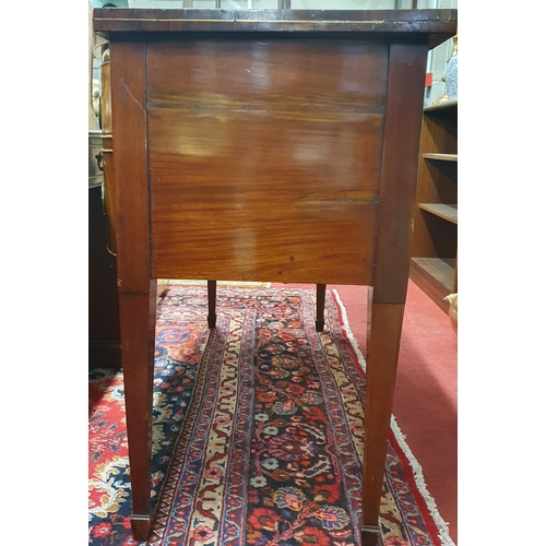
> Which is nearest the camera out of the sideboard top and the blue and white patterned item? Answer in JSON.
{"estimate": "sideboard top"}
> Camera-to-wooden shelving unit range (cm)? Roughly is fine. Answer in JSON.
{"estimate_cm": 334}
